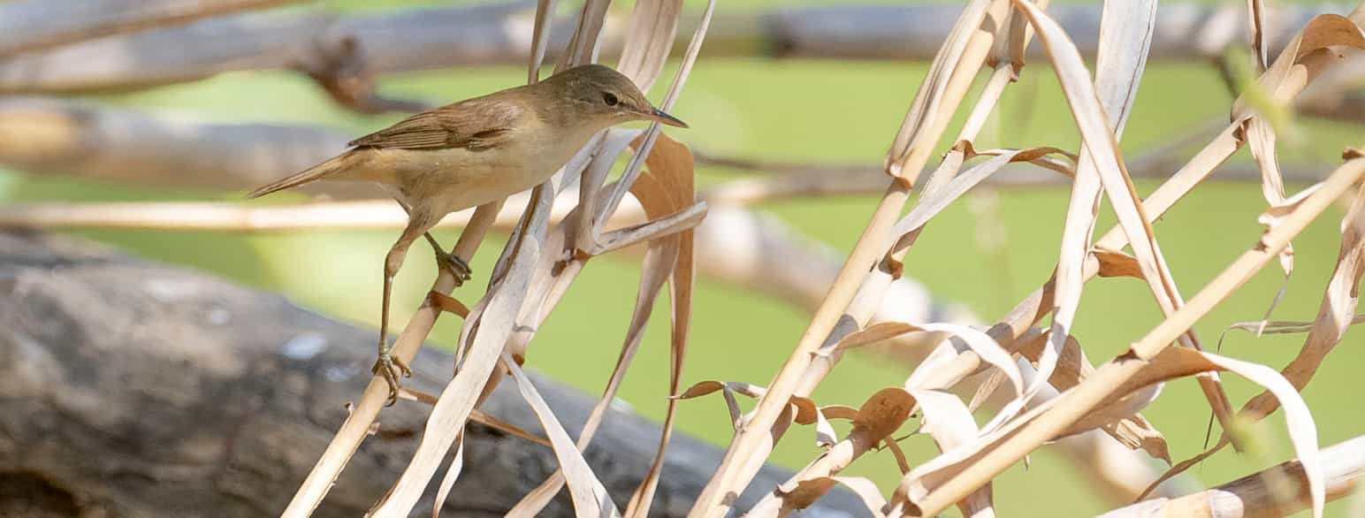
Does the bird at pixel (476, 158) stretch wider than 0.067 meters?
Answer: No.
